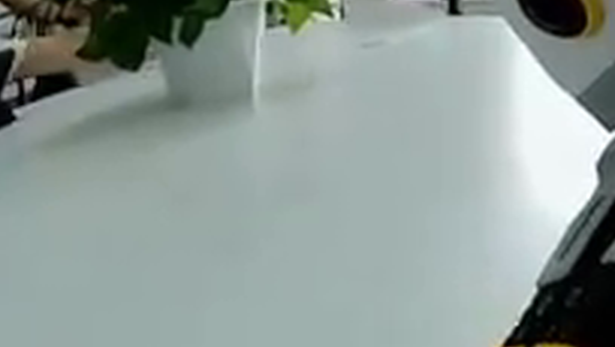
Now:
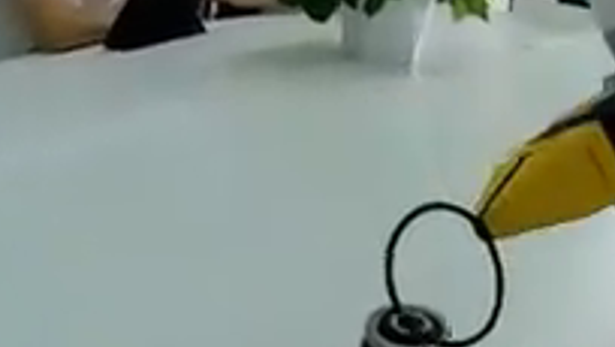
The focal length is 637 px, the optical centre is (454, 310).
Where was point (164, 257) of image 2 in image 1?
out of view
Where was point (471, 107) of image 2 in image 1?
[338, 124]
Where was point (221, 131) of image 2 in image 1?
[18, 244]
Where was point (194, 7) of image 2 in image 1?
out of view
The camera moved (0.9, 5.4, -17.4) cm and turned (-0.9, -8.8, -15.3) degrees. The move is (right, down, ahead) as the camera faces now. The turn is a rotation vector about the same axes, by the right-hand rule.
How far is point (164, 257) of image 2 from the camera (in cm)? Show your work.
Same point in image 1: out of view, so can't triangulate
Depth by eye ~ 36.0 cm
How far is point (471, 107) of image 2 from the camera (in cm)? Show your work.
Same point in image 1: (338, 124)
Lens distortion: too large to triangulate
Depth by eye ~ 74.8 cm
